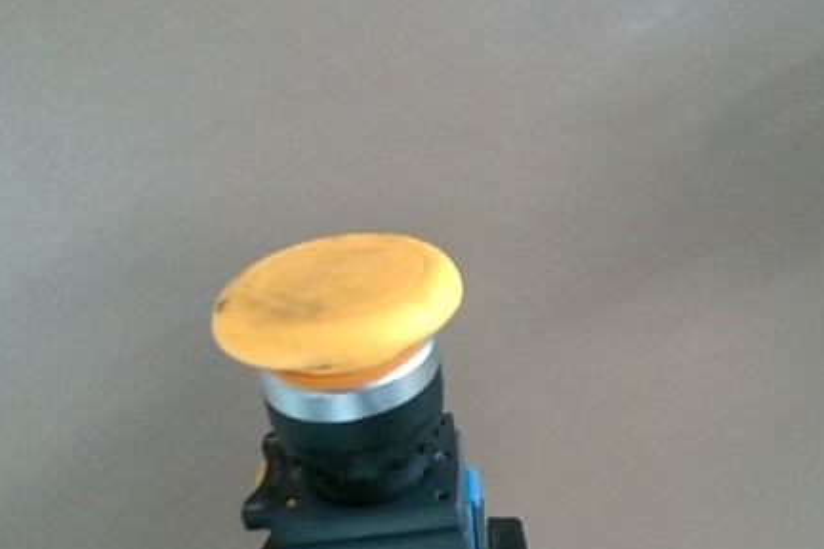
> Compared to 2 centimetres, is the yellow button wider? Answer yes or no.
yes
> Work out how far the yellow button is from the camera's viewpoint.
10.7 centimetres
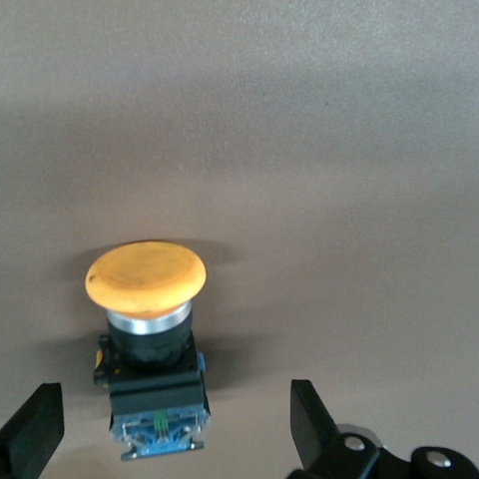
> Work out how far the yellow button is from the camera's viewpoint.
12.2 centimetres
